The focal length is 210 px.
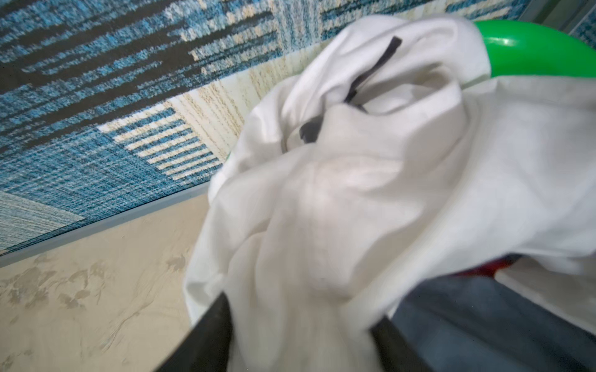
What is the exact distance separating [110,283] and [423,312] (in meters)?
0.318

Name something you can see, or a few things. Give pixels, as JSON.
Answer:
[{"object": "crumpled white t-shirt", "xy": [354, 209]}]

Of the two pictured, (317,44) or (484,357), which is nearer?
(484,357)

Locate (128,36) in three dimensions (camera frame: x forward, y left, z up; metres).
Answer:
(0.142, 0.113, 0.095)

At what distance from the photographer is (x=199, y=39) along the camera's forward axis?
6.09 inches

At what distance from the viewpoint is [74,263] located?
0.262 meters

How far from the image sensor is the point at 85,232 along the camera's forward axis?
0.282 metres

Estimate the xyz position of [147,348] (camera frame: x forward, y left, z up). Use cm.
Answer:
(21.0, 14.9, -15.5)

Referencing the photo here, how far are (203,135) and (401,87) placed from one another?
19.7 cm

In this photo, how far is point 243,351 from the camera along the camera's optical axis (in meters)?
0.067

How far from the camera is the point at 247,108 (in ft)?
0.709

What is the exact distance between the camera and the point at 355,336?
0.066 metres

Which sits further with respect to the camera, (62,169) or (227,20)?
(62,169)

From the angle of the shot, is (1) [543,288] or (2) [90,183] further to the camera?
(2) [90,183]

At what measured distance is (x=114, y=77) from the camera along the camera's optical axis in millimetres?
161

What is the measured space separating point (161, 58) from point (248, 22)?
0.070 m

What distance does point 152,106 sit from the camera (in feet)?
0.615

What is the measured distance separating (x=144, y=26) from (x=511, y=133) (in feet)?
0.692
